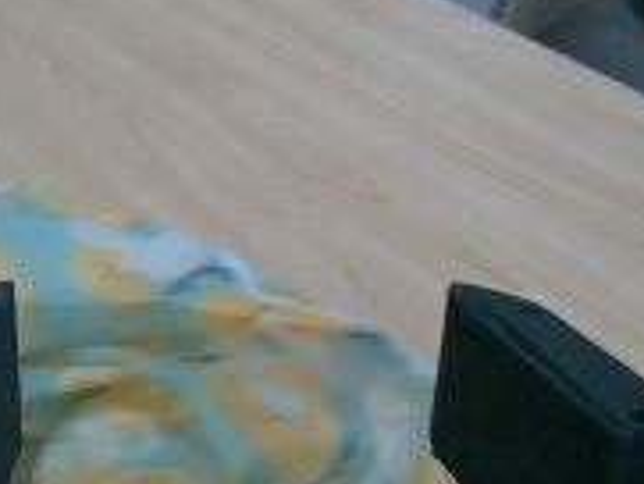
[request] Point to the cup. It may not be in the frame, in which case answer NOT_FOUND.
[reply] NOT_FOUND
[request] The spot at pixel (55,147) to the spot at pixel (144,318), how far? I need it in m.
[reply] 0.174 m.
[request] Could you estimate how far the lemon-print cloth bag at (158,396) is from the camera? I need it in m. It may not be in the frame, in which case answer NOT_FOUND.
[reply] 0.205 m.
